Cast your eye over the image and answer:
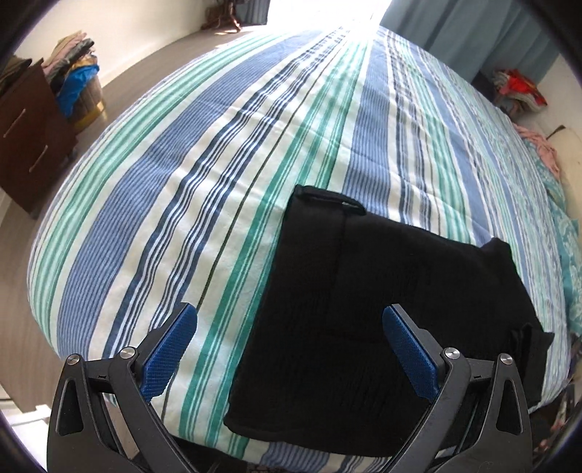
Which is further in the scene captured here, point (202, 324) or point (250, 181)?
point (250, 181)

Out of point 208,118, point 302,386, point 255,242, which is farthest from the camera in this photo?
point 208,118

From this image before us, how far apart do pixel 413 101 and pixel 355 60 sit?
15.1 cm

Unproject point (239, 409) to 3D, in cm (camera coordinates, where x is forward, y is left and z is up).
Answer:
(11.0, 3.1, -10.5)

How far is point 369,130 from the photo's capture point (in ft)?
0.785

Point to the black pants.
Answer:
(364,309)

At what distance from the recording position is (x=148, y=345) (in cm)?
6.8

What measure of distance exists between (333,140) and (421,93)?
377 mm

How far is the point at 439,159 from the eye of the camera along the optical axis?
25.8 cm

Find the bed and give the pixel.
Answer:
(218, 182)

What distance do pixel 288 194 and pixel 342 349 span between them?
0.120m

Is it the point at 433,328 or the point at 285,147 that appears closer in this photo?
the point at 433,328

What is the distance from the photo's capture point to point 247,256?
0.484 ft

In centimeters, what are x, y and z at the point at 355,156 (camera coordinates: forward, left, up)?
(21.1, -6.7, 8.8)

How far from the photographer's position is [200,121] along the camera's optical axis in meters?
0.179

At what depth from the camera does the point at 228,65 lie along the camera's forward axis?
22.9cm

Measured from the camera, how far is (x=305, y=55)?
0.959 feet

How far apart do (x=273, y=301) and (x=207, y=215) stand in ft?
0.246

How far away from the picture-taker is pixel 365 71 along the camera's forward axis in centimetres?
32.1
